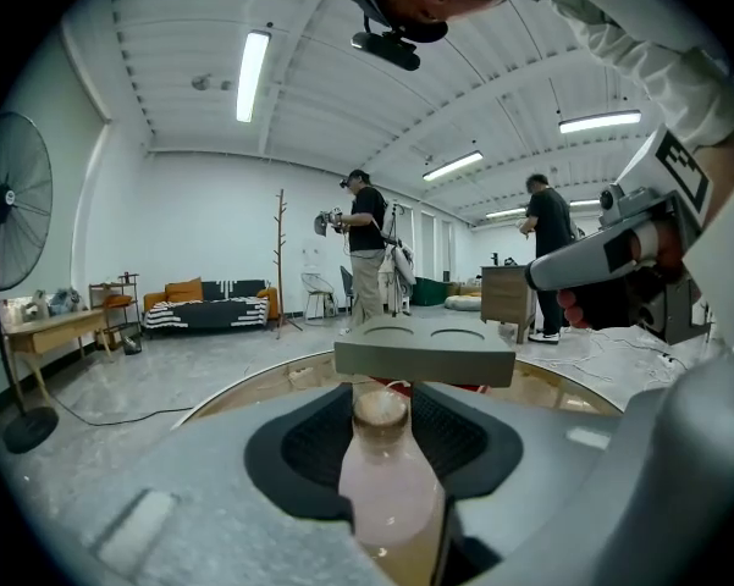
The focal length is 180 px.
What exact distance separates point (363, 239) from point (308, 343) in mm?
1136

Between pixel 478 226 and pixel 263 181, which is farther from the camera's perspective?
pixel 478 226

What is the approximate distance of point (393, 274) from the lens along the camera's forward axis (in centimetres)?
330.6

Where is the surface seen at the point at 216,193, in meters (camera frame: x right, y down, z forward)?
(-2.294, -1.513, 2.189)

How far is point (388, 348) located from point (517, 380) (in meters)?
0.298

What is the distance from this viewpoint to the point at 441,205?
477.0cm

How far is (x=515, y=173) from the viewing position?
2.806 meters

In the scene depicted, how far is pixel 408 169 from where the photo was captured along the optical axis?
3295 mm

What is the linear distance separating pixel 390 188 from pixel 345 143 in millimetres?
1507

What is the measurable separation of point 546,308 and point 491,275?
0.629m

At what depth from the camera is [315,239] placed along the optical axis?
297.4cm

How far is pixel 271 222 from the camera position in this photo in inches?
106.85

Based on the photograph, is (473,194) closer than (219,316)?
No

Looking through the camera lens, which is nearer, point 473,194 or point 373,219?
point 373,219

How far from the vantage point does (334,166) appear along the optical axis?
3.047m

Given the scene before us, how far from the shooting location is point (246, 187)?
7.956ft

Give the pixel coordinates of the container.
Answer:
(387, 488)

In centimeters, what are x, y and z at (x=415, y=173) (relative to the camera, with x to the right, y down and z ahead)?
(101.3, -255.1, 345.8)
